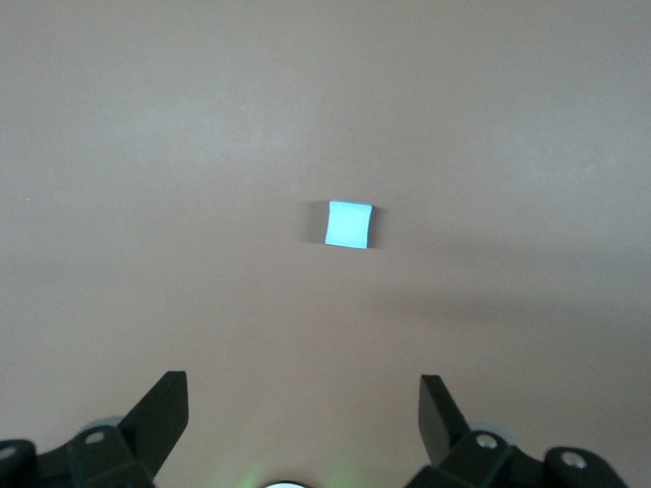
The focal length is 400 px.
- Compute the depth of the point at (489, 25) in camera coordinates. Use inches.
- Roughly 22.2 inches.
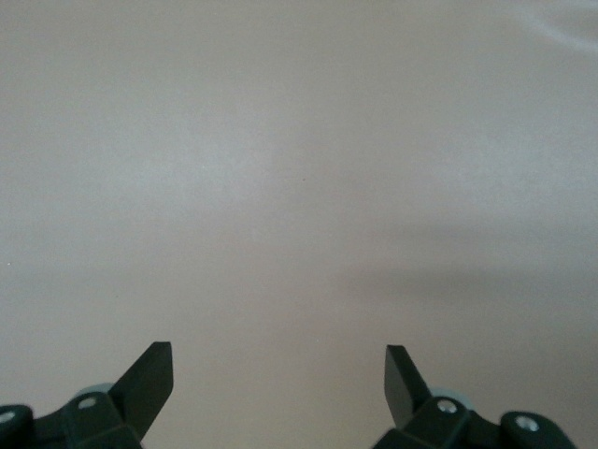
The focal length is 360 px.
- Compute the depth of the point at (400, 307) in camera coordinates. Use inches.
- Roughly 23.8 inches.
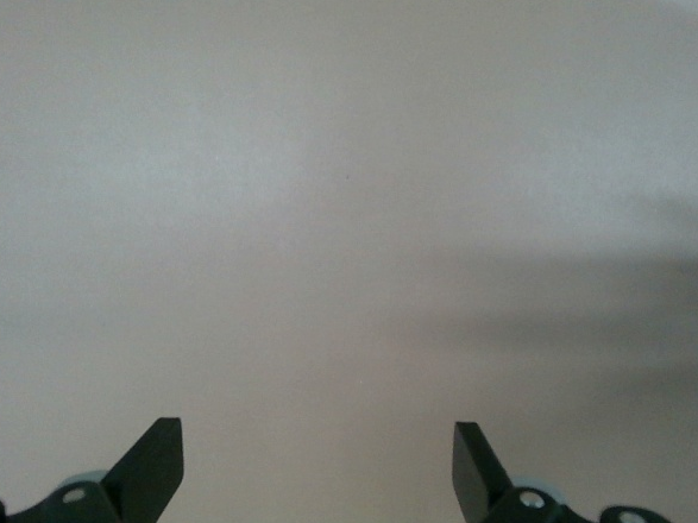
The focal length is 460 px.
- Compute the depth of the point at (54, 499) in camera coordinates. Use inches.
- Roughly 4.1 inches.
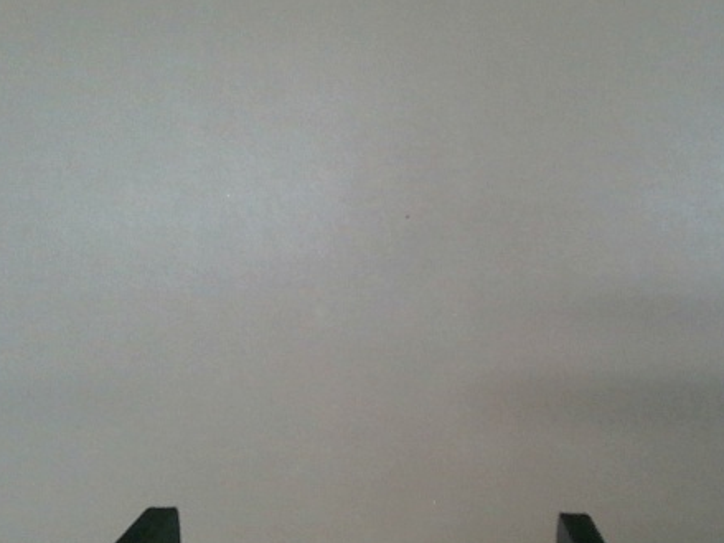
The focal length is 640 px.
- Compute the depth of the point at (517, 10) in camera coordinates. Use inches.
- Roughly 22.7 inches.
